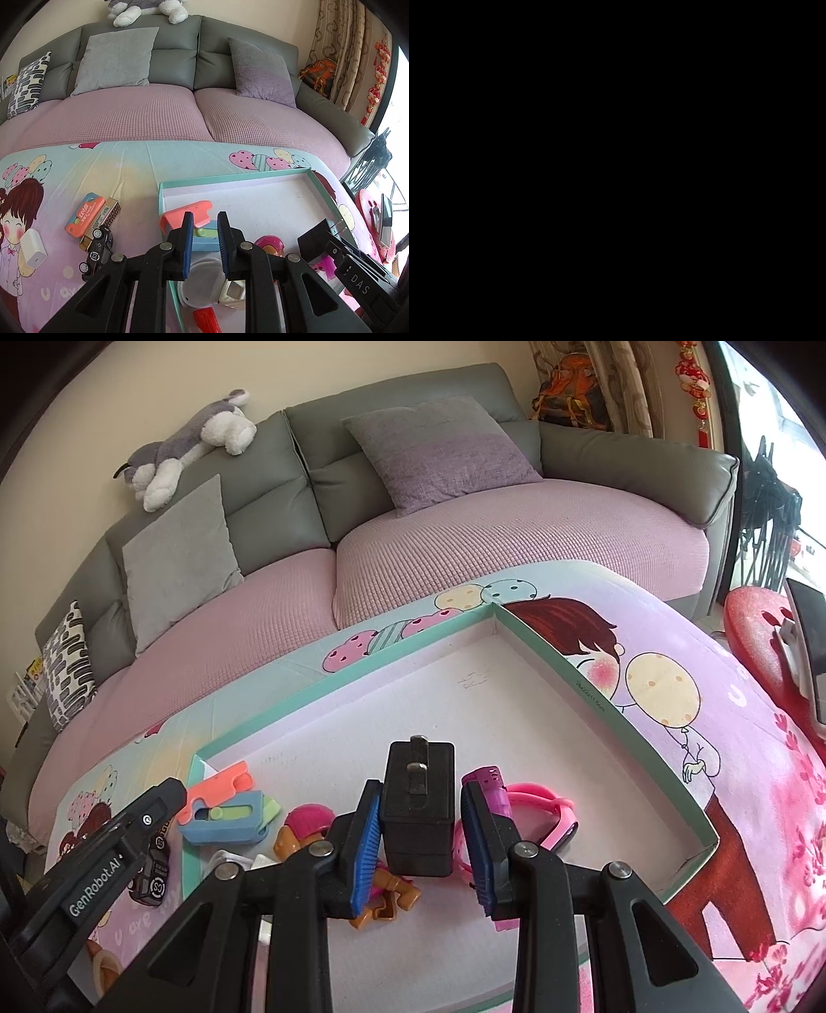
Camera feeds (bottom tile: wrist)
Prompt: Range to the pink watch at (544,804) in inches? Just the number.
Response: 5.7

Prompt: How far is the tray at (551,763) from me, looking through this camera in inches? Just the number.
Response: 6.9

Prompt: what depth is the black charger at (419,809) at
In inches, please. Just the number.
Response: 4.3

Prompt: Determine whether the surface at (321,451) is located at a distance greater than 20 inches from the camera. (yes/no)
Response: Yes.

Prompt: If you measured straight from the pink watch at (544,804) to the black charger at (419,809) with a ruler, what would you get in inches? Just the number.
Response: 2.9

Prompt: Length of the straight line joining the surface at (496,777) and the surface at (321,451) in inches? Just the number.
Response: 40.4

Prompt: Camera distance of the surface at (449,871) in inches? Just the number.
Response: 4.8

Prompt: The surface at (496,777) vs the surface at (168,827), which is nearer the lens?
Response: surface at (496,777)

